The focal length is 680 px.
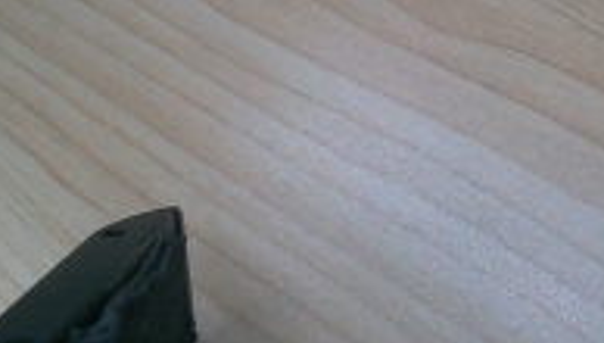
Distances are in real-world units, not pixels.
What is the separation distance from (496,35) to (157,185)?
7.0 centimetres

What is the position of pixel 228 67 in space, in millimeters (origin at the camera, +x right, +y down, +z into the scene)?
(-13, -20, 133)

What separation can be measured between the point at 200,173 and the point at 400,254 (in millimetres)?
38

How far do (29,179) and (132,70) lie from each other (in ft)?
0.090

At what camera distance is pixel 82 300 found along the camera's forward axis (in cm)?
6.9

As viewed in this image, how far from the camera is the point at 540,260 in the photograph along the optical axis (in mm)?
107

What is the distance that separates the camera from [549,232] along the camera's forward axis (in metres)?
0.109

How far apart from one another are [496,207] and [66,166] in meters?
0.076

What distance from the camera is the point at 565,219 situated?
0.110 meters

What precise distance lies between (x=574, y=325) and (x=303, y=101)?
62 millimetres

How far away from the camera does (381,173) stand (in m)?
0.118

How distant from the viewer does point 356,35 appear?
0.134m

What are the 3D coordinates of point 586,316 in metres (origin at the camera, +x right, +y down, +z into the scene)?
(0.045, 0.023, 0.101)

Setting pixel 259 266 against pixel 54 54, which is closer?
pixel 259 266

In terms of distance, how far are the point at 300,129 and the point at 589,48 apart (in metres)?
0.058

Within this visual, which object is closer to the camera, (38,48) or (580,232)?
(580,232)

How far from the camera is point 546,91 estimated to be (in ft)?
0.402

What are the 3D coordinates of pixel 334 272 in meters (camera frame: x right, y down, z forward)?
(0.006, 0.017, 0.110)

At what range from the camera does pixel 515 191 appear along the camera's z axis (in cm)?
11.3

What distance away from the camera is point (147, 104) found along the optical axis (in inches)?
5.16

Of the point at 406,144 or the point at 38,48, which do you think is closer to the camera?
the point at 406,144
